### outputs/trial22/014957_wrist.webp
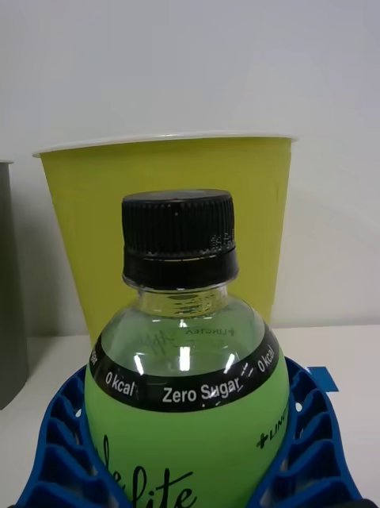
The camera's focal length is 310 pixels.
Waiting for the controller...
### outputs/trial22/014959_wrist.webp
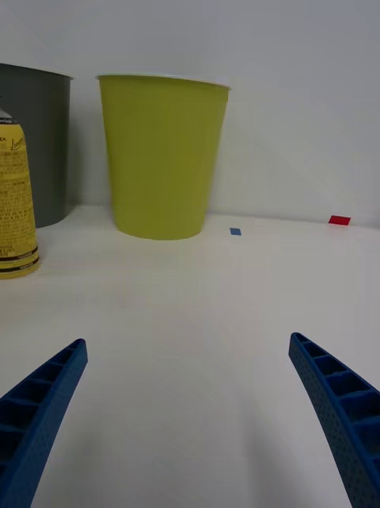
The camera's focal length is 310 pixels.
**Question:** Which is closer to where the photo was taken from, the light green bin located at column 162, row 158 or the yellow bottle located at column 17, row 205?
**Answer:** the yellow bottle

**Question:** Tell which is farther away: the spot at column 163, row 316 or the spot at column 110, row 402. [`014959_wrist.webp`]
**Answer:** the spot at column 163, row 316

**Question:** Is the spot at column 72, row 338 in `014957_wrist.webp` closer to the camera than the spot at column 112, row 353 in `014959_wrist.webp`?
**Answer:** nope

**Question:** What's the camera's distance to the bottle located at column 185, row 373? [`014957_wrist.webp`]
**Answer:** 9.0cm

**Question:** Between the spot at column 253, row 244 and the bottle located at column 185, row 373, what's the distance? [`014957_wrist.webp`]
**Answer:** 14.0cm

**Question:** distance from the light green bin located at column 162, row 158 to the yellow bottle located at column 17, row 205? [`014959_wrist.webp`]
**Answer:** 20.5cm

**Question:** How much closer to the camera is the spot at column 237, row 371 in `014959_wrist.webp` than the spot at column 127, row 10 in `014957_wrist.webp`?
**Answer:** 6.1cm

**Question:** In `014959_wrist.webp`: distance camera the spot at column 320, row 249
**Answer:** 52.7cm

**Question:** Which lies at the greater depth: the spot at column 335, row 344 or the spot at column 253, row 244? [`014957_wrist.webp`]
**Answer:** the spot at column 335, row 344

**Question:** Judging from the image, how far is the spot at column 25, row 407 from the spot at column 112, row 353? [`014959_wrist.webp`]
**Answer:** 15.4cm

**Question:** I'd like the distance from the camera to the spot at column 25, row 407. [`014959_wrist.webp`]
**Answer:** 10.7cm

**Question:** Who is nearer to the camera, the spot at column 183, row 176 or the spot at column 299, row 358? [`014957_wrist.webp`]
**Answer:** the spot at column 183, row 176

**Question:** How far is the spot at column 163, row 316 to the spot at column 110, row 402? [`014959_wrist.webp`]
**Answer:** 10.9cm

